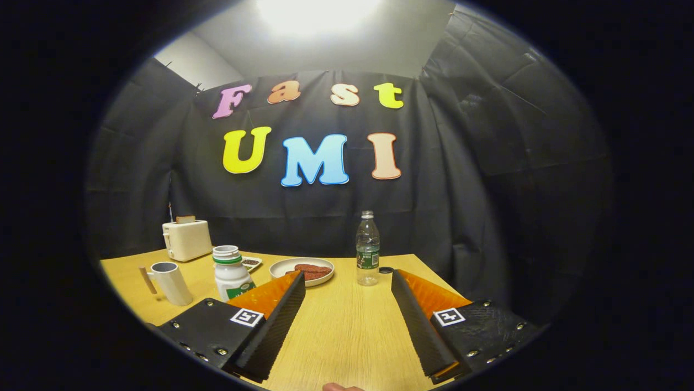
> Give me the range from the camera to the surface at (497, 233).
about 56.8 centimeters
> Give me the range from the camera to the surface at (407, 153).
about 88.3 centimeters
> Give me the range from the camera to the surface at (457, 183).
about 76.5 centimeters
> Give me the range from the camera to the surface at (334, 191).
about 86.0 centimeters
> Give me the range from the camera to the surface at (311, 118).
about 88.8 centimeters
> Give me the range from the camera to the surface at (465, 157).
about 72.8 centimeters
